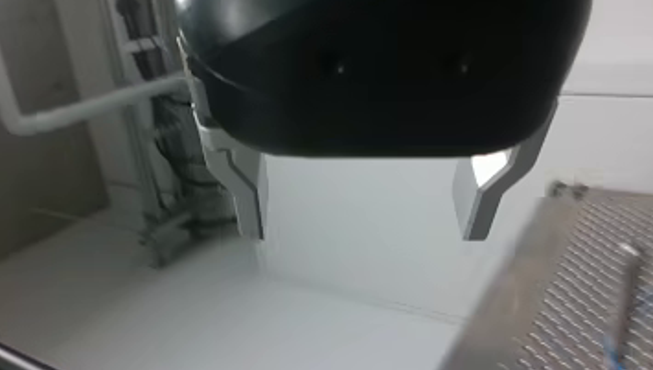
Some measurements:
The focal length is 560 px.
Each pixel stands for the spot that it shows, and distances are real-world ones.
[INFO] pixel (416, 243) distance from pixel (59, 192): 177 cm
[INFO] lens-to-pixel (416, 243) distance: 157 cm
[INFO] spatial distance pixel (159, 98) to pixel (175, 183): 34 cm
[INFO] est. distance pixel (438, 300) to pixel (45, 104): 181 cm
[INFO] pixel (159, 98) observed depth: 202 cm
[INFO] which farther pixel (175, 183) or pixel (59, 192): pixel (59, 192)
